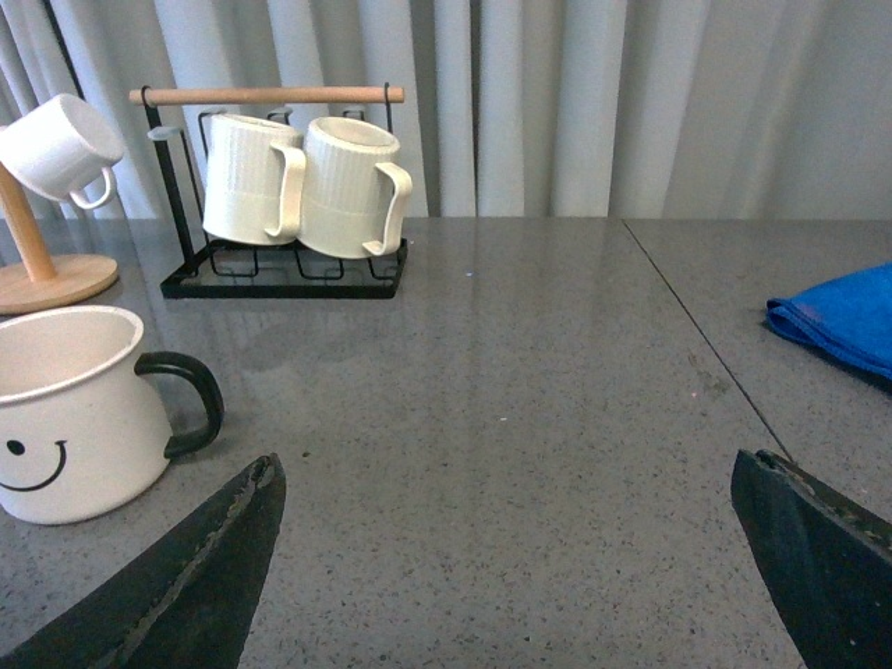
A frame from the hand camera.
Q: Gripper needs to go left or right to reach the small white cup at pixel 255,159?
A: left
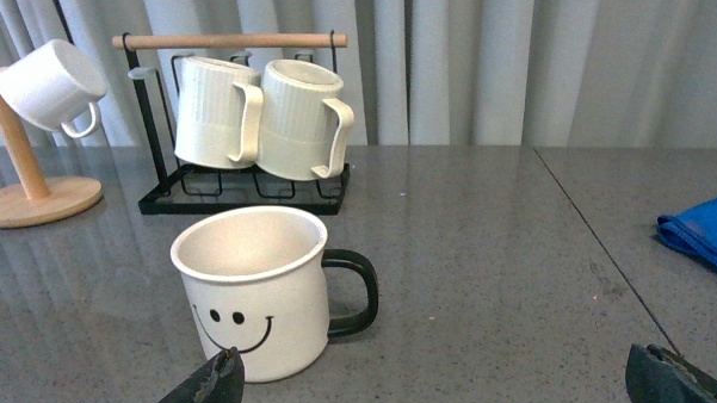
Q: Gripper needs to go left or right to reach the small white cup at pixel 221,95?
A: left
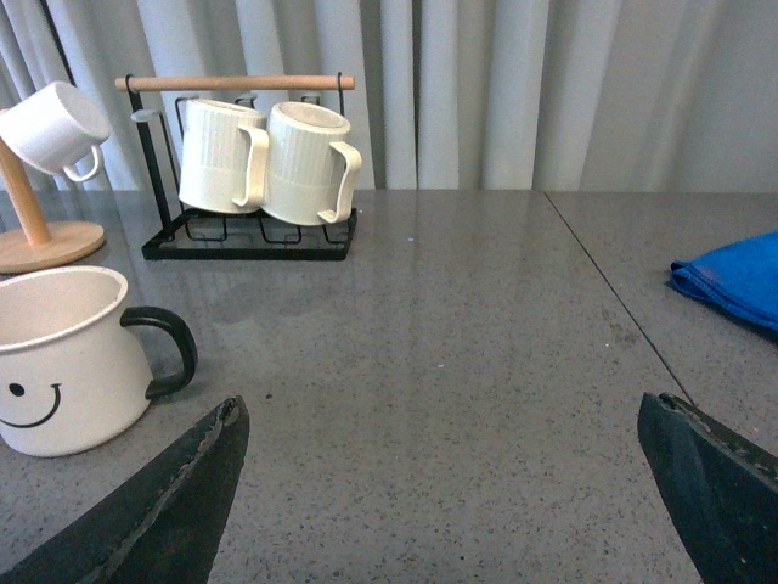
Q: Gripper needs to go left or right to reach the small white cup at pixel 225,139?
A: left
